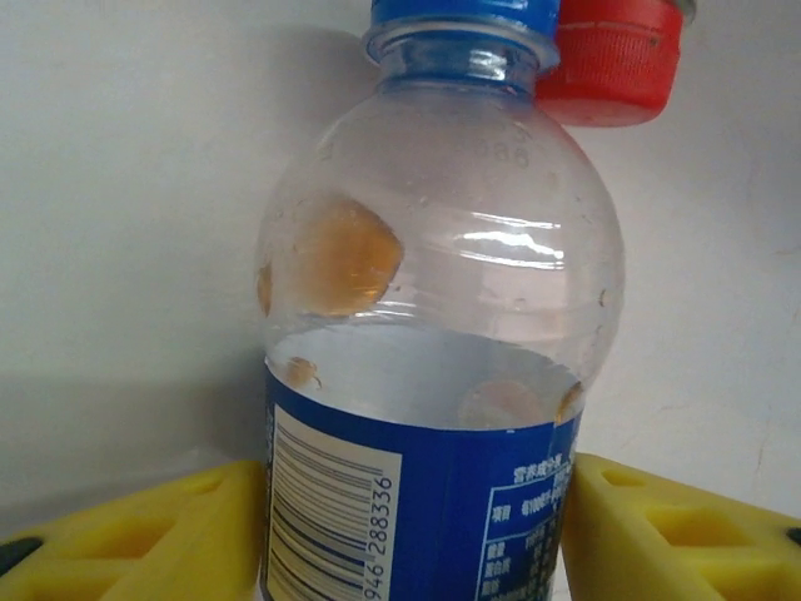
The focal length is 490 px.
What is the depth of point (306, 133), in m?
0.102
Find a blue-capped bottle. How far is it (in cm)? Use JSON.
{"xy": [441, 266], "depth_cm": 7.0}
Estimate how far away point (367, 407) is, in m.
0.067
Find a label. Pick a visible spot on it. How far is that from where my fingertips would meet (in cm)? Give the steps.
Where the fingertips would meet: at (409, 483), depth ≈ 9.4 cm
Label: at (384, 510), depth ≈ 6.7 cm
Ahead = object depth - fingertip depth = 6.7 - 9.4 = -2.7 cm
Right of the fingertips ≈ -0.4 cm
Down from the fingertips ≈ -0.6 cm
Total distance = √(ahead² + right² + down²) = √((-2.7)² + (-0.4)² + (-0.6)²) = 2.8 cm
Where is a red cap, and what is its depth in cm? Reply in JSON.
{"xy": [613, 78], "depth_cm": 10.1}
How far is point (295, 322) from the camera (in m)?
0.075
